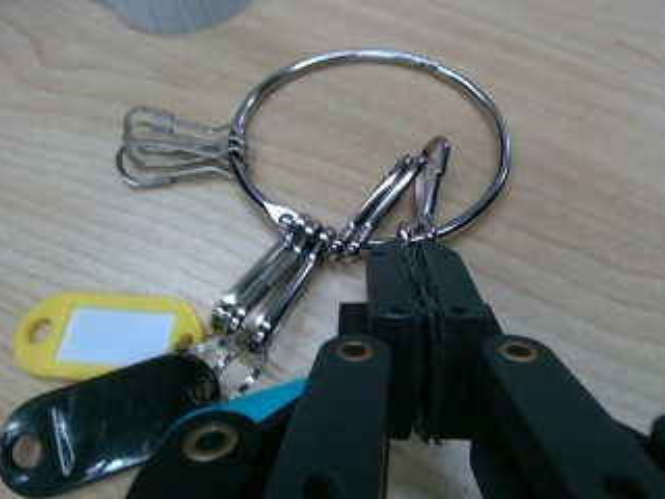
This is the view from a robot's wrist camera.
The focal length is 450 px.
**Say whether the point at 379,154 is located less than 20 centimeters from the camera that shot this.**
Yes.

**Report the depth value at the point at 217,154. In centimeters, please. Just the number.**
14.7

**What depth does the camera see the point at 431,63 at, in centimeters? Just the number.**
16.1

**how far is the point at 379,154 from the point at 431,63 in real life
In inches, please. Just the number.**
1.8

